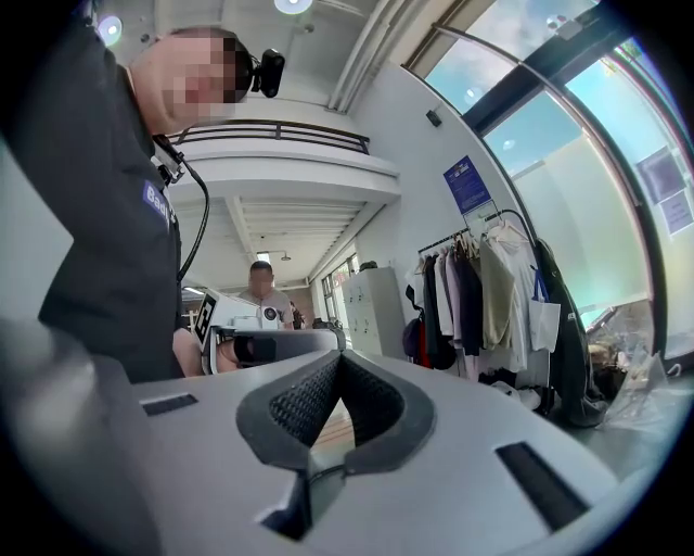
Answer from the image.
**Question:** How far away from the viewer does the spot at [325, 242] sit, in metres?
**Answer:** I'd say 3.71 metres.

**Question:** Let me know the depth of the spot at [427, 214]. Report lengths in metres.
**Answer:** Roughly 1.57 metres.

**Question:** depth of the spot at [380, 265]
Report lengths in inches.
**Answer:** I'd say 97 inches.

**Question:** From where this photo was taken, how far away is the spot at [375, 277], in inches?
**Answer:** The depth is 81 inches.

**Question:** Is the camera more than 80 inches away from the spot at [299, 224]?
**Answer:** Yes.

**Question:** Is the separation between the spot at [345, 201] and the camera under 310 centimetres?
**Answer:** Yes.

